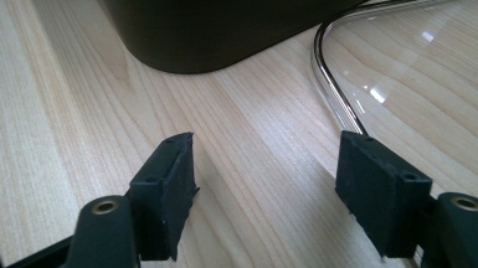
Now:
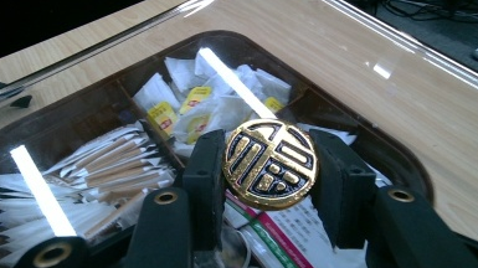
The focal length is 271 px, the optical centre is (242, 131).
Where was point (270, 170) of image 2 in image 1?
out of view
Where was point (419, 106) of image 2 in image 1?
out of view
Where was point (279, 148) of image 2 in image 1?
out of view
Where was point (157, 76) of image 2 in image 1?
out of view
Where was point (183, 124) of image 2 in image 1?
out of view
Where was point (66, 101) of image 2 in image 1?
out of view
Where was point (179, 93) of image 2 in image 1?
out of view
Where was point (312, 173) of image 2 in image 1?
moved
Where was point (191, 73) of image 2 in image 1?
out of view
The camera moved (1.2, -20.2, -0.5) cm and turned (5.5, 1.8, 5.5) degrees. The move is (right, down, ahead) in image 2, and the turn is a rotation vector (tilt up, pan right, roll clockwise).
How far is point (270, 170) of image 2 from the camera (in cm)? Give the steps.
Same point in image 1: out of view, so can't triangulate
Depth by eye ~ 8.9 cm
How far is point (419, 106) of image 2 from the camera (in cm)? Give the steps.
Same point in image 1: out of view, so can't triangulate
Depth by eye ~ 29.4 cm
